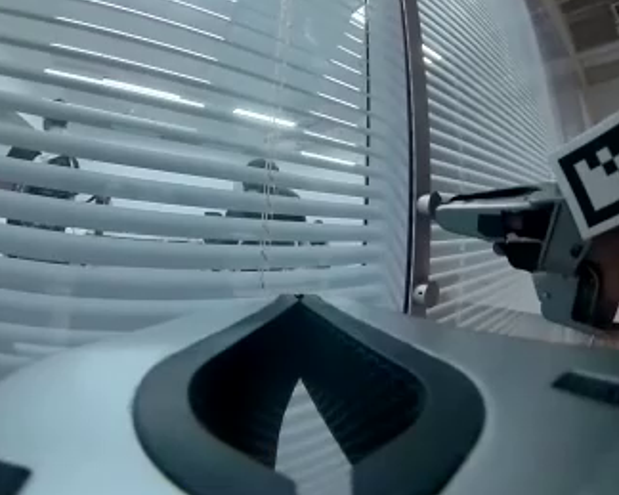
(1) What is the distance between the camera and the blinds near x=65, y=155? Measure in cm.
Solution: 14.4 centimeters
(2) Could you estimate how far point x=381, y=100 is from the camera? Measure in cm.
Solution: 28.3 centimeters
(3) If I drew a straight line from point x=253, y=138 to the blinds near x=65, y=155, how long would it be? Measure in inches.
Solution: 5.3 inches
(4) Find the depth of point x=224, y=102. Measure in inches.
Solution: 7.6 inches
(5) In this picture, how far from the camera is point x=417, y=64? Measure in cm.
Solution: 29.6 centimeters
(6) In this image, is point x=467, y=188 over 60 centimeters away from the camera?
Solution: no
